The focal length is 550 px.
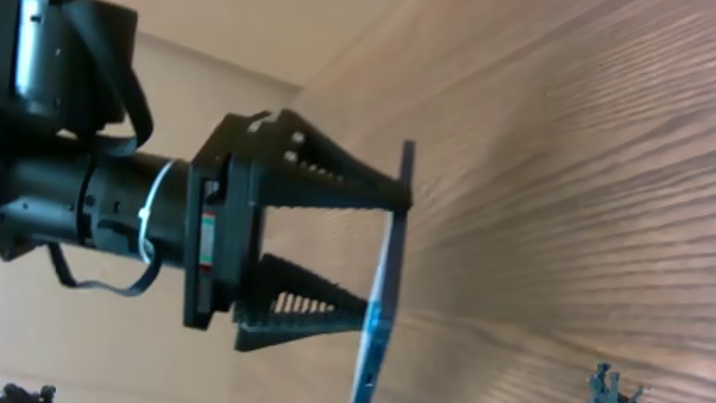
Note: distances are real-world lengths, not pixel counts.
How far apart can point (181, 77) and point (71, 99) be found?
76.0 cm

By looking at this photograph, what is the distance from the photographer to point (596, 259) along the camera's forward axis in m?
0.323

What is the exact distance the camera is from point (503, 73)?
0.452 metres

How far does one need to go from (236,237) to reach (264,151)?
4.3cm

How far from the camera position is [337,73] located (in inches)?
33.09

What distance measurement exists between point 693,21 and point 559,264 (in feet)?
0.500

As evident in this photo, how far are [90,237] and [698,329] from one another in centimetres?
29.2

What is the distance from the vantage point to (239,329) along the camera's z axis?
27.9cm

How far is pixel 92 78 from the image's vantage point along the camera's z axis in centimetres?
25.0

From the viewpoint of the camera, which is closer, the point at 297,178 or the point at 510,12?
the point at 297,178

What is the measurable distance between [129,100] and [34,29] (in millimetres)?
50

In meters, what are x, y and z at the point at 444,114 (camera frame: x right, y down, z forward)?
(0.079, -0.081, 0.519)

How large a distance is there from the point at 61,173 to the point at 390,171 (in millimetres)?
382

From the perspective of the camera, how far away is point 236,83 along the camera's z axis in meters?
1.004

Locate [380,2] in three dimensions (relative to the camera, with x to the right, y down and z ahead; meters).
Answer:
(0.027, -0.254, 0.712)

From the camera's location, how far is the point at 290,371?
2.317 ft

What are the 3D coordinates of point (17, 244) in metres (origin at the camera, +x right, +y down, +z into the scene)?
(-0.172, 0.022, 0.265)

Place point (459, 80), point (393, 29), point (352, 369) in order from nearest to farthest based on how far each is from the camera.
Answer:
point (459, 80) → point (352, 369) → point (393, 29)

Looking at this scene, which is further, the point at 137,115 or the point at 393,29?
the point at 393,29

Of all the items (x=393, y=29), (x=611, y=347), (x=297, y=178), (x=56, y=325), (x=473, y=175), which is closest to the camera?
(x=297, y=178)

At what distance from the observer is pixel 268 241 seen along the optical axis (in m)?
0.951

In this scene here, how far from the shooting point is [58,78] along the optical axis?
0.788 feet

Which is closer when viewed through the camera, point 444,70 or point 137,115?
point 137,115
